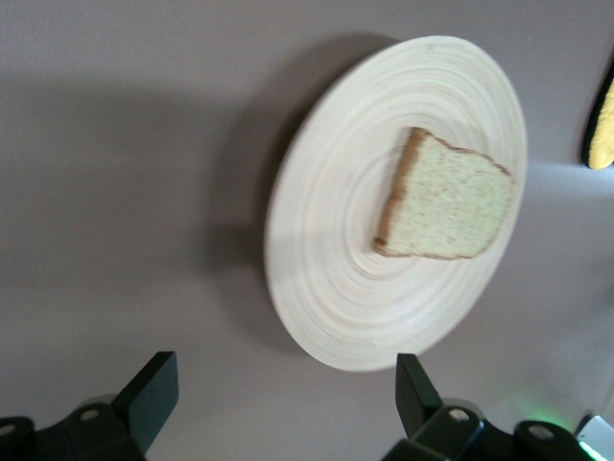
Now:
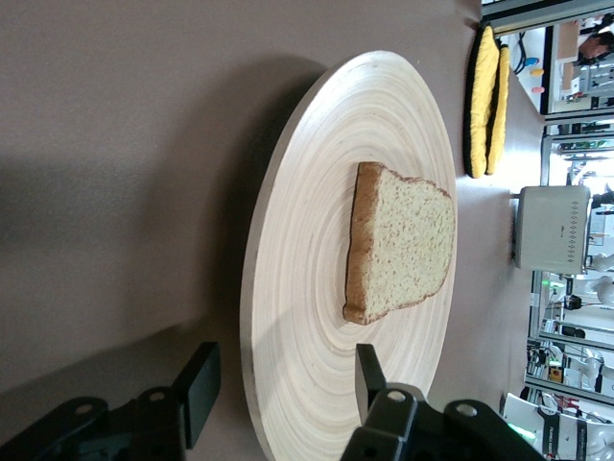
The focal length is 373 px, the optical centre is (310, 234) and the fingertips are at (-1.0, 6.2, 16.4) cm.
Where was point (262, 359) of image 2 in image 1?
[282, 251]
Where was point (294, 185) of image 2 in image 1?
[333, 133]
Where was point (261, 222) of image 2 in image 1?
[293, 153]
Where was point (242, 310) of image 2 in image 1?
[269, 211]
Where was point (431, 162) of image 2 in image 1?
[498, 139]
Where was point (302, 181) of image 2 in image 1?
[344, 131]
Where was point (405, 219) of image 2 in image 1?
[447, 183]
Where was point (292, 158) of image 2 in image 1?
[332, 112]
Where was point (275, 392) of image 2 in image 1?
[292, 278]
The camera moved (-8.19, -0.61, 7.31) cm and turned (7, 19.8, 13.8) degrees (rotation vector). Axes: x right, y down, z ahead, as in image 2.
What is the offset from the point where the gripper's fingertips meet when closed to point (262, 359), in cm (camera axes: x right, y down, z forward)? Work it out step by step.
Same point in image 1: (282, 251)
Lens distortion: small
With the camera's turn undone = (282, 251) rotated by (-7, -19.8, -13.8) degrees = (154, 324)
Disparity in x = 154 - 262 = -108 px
Pixels from centre = 154 - 310 = -156 px
Depth = (focal length · move right - pixels from centre · move ahead) / disparity = (373 · (-8.19) - (-156) · 7.31) / (-108) = (-3054.87 - (-1140.36)) / (-108) = -1914.51 / (-108) = 17.7 cm
Right of the camera = (x - centre x) · depth / focal length = (262 - 310) · 17.7 / 373 = -2.3 cm
Down from the camera = (y - centre y) · depth / focal length = (359 - 234) · 17.7 / 373 = 5.9 cm
Offset = (right, down, depth) - fingertips = (-2.3, 5.9, 17.7) - (-1.0, 6.2, 16.4) = (-1.3, -0.3, 1.3) cm
Between the fingers? maybe
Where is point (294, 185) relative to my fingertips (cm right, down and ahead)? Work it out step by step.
Same point in image 1: (333, 133)
Lens distortion: small
With the camera's turn undone = (333, 133) rotated by (-7, -19.8, -13.8) degrees = (183, 190)
Disparity in x = 183 - 294 = -111 px
Pixels from centre = 183 - 310 = -127 px
Depth = (focal length · move right - pixels from centre · move ahead) / disparity = (373 · (-8.19) - (-127) · 7.31) / (-111) = (-3054.87 - (-928.37)) / (-111) = -2126.5 / (-111) = 19.2 cm
Right of the camera = (x - centre x) · depth / focal length = (294 - 310) · 19.2 / 373 = -0.8 cm
Down from the camera = (y - centre y) · depth / focal length = (185 - 234) · 19.2 / 373 = -2.5 cm
Offset = (right, down, depth) - fingertips = (-0.8, -2.5, 19.2) - (-1.0, 6.2, 16.4) = (0.2, -8.7, 2.8) cm
Between the fingers? no
